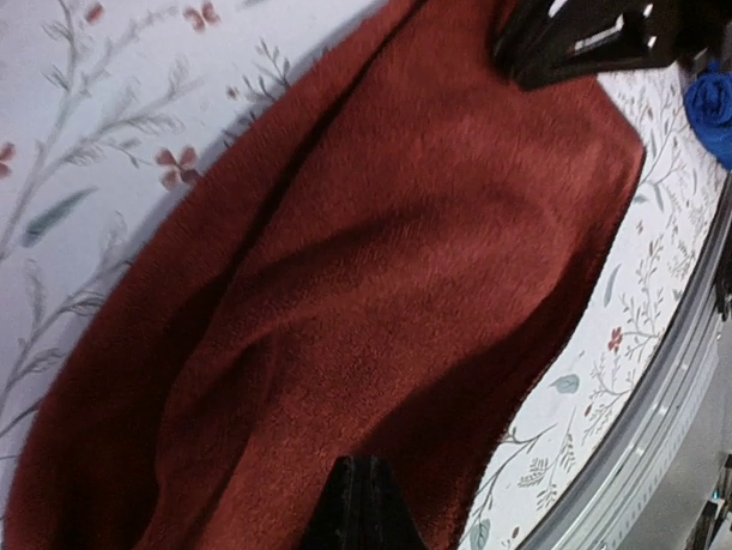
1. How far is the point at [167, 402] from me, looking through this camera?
From where the picture was taken, the point at [167, 402] is about 4.1 in away.
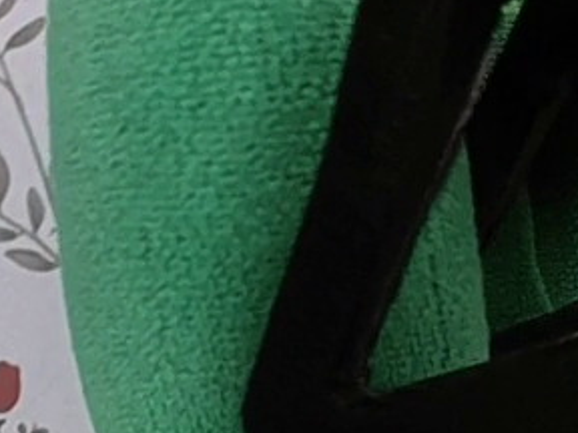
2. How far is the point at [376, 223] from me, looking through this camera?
From where the picture was taken, the point at [376, 223] is about 2.4 in away.
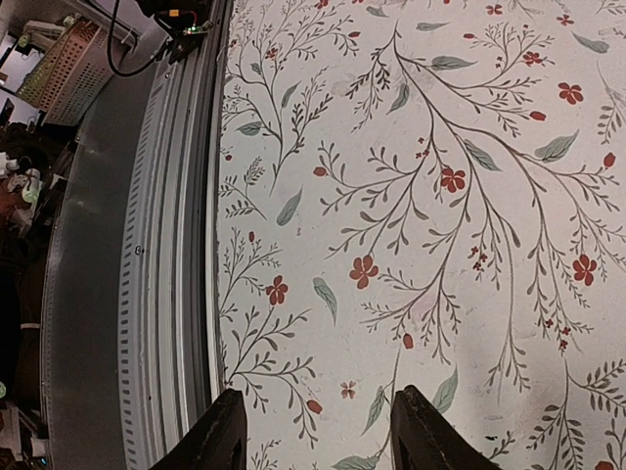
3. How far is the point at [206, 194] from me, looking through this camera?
From where the picture was taken, the point at [206, 194] is about 11.5 in away.
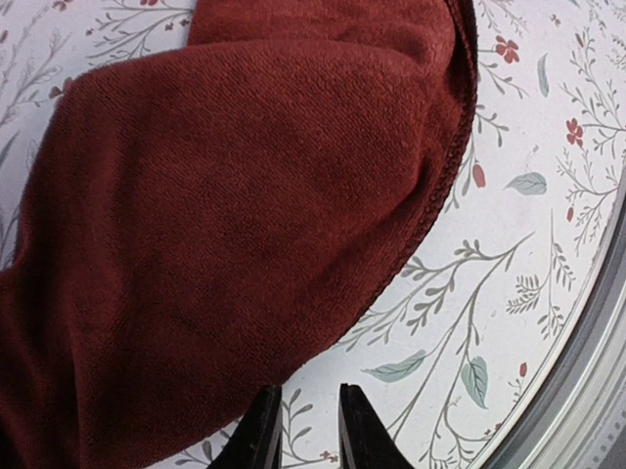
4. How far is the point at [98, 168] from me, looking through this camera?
From where the picture was taken, the point at [98, 168] is about 3.7 in away.
